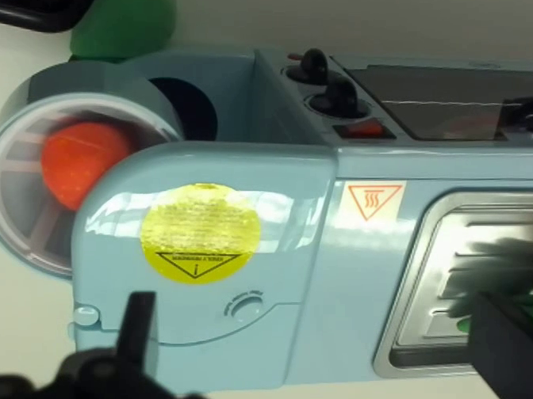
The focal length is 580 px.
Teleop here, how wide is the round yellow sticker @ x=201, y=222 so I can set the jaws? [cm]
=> Probably around 6.5 centimeters.
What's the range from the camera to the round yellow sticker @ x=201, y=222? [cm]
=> Maybe 30.7 centimeters.
